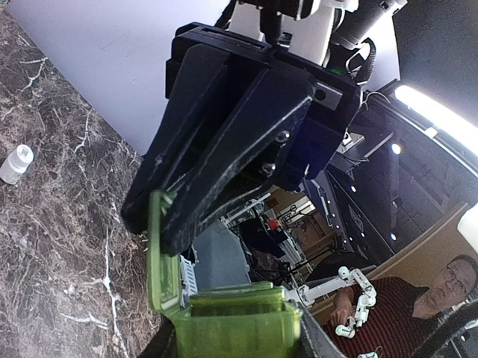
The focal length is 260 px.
- Tell me whether the jaws would still fall short of the white bottle at [17, 162] once pushed 7 centimeters along their axis.
a: No
b: Yes
- b
- tool tip to the green container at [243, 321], distance please
No need to be exact.
- 3 centimeters
- Shift the hand to face the white bottle at [17, 162]: how much over and up or down?
a: right 25 centimeters / up 2 centimeters
b: left 25 centimeters / up 2 centimeters
- b
